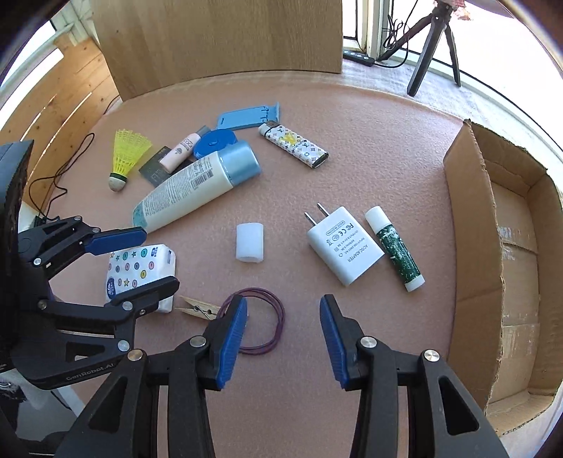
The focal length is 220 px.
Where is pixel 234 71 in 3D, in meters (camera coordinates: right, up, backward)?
(-0.086, 0.313, -0.294)

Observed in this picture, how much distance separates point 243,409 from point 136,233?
170 millimetres

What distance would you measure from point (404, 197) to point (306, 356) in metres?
0.158

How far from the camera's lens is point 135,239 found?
159mm

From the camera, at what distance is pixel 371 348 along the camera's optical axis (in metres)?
0.073

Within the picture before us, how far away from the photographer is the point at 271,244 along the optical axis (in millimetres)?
174

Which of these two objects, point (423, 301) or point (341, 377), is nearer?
point (341, 377)

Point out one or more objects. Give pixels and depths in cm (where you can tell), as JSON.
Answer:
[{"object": "purple hair band", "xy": [267, 324]}, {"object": "green lip balm", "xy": [395, 248], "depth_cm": 14.5}, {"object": "open cardboard box", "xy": [468, 226], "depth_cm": 12.5}, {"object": "white cap", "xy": [250, 241], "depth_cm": 16.5}, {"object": "wooden clothespin", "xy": [197, 308], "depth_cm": 16.4}, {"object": "white plug adapter", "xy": [342, 244], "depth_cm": 14.3}]

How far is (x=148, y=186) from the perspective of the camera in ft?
0.728

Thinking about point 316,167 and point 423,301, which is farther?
point 316,167

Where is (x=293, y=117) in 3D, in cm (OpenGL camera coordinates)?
(1.3, 15.0, -22.5)

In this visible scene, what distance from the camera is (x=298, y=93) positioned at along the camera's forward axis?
0.795 feet

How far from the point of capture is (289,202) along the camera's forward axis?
0.185 meters

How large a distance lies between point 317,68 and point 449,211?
0.289 m

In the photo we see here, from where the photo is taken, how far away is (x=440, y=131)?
7.67 inches

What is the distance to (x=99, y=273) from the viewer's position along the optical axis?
0.193 m

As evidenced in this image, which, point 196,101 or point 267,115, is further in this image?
point 196,101

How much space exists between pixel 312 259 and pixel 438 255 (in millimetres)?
111
